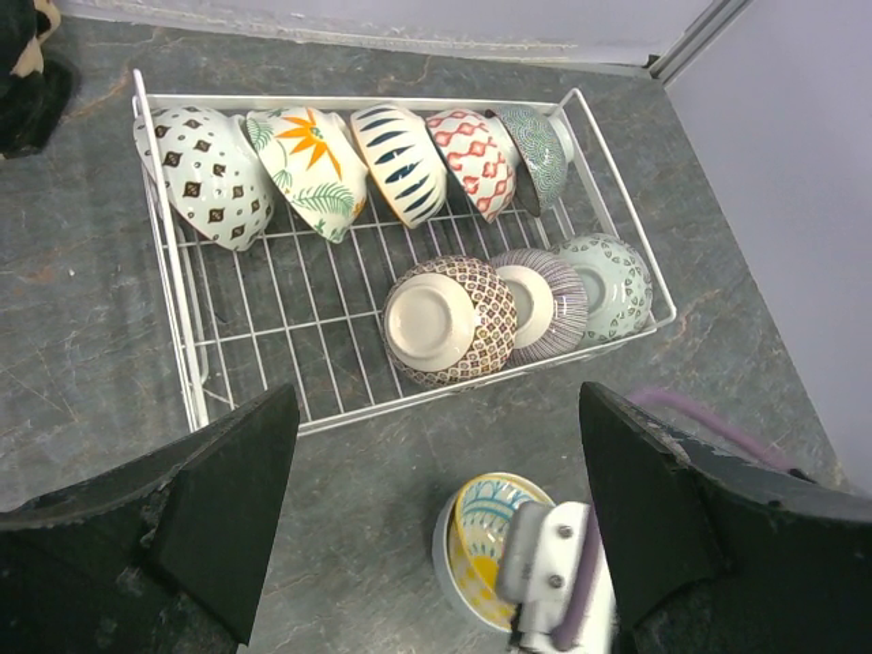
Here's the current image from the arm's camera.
how far is the small round white ceramic bowl at (401, 156) in front of gripper along the direction its pointing
[centimeters]
Roughly 29.5 centimeters ahead of the tips.
Is the tool tip left of the yellow bowl at (488, 500)? Write 1 for yes and 0 for no.
1
My fingers vs the small round white ceramic bowl at (401, 156): how far apart, left to right? [centimeters]
It's 3.0 centimeters left.
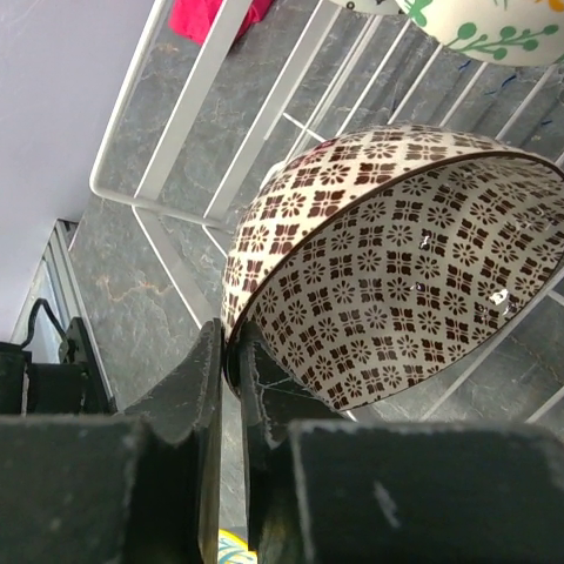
how far is the dish rack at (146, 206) in front of gripper along the direction its pointing
[centimeters]
Roughly 12.9 centimeters ahead of the tips.
Is the tool tip left of the dish rack? Write 1 for yes and 0 for no.
0
My fingers vs the red cloth at (195, 20): how far apart, left to right? [centimeters]
It's 3.9 centimeters left.
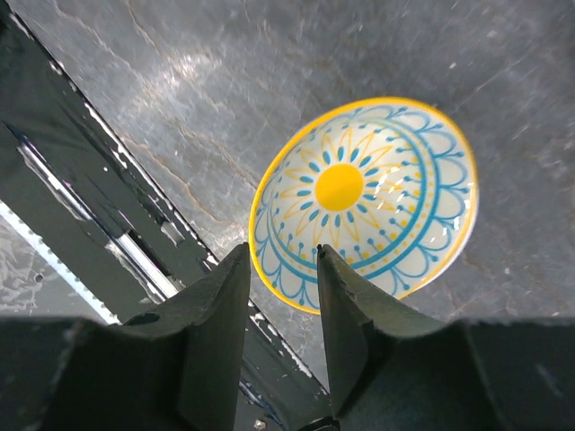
how far is the white bowl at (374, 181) in front of gripper along the direction its pointing
[centimeters]
Roughly 7.1 centimeters ahead of the tips.
Is the tool tip left of the white bowl? Write 1 for yes and 0 for no.
1
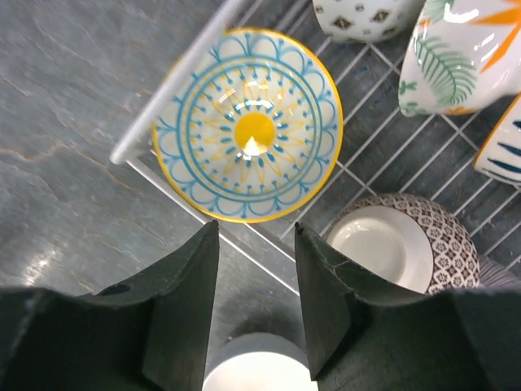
how far is the dish rack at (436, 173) in front of gripper along the direction its pointing
[centimeters]
Roughly 13.5 centimeters ahead of the tips.
Is the tool tip left of the white bowl at (498, 160)? Write 1 for yes and 0 for no.
1
